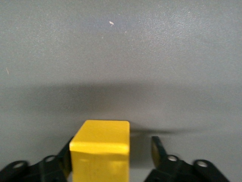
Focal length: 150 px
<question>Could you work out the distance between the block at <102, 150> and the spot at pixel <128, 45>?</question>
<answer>About 0.103 m apart.</answer>
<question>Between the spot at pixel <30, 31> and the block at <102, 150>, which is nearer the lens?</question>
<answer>The nearer one is the block at <102, 150>.</answer>
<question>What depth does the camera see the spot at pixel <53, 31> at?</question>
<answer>Close to 0.151 m.</answer>
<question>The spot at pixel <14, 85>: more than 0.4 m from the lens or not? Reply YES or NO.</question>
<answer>NO</answer>
